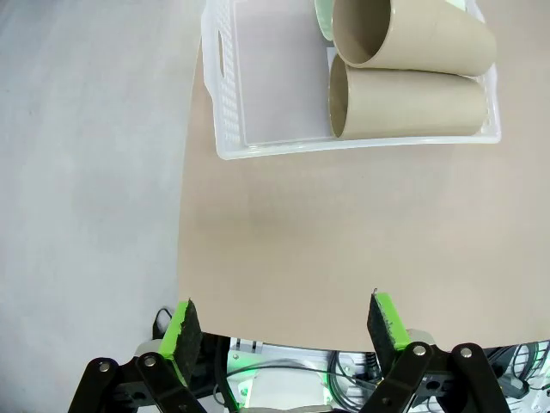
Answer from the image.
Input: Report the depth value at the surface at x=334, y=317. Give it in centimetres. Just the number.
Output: 37.3
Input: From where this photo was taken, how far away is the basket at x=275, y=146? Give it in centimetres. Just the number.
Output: 31.6
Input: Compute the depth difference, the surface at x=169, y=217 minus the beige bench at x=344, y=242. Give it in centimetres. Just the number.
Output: 91.8
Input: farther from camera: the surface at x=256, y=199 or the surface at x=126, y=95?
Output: surface at x=126, y=95
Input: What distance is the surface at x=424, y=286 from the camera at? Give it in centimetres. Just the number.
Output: 36.3
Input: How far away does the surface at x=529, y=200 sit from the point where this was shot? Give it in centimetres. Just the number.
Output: 33.9
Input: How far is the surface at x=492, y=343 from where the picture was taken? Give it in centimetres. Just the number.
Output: 37.5
